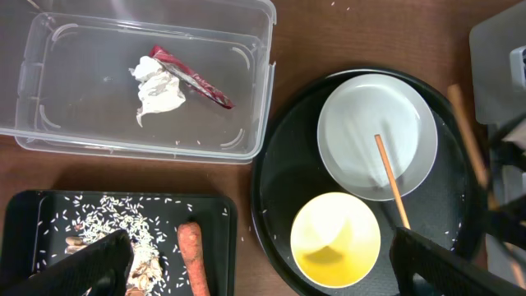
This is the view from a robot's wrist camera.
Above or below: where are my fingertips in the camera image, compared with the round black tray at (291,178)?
below

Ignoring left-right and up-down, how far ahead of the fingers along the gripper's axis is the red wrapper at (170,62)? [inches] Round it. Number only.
12

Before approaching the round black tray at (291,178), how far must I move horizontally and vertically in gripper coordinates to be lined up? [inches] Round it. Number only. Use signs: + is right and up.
[+2, -5]

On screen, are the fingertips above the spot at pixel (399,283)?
yes

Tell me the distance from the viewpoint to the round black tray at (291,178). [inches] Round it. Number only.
15

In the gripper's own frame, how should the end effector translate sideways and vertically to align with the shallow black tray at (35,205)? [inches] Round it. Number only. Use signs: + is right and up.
[-11, -6]

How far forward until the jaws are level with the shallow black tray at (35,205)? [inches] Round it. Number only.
8

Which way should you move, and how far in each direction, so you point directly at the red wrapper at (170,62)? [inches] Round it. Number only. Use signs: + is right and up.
[-5, +1]

